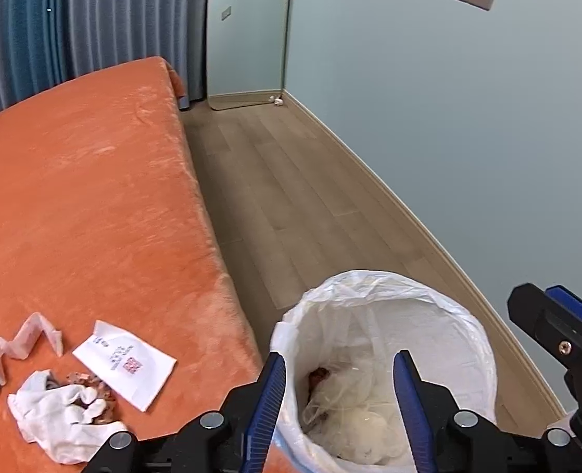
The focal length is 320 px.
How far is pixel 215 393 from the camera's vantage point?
0.293 metres

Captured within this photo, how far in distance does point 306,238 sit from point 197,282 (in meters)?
0.767

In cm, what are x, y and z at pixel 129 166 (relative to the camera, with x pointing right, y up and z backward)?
(-31.4, 14.0, -55.4)

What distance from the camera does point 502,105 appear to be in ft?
2.300

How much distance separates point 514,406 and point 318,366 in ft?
2.472

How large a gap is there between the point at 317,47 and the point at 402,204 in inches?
38.77

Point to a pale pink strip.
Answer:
[25, 343]

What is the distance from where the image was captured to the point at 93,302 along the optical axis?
352mm

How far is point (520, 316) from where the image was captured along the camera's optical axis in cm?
10.3

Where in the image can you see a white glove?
(61, 421)

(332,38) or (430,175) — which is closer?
(430,175)

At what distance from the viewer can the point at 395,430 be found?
15.60 inches

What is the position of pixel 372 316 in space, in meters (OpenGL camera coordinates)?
(0.105, -0.103, -0.394)

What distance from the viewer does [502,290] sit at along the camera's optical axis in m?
0.843

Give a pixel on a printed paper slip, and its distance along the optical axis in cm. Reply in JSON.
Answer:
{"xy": [126, 364], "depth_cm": 29.0}

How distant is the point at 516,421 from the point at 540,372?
0.179 meters

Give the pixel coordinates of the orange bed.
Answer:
(56, 228)

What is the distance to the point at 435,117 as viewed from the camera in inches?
37.38

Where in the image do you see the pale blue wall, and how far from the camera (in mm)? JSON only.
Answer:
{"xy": [545, 145], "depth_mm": 613}

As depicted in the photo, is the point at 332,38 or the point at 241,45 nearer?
the point at 332,38

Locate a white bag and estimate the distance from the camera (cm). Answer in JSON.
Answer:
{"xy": [462, 333], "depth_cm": 33.7}

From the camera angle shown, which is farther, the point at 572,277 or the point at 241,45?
the point at 241,45

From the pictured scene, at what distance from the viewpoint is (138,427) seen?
254 mm
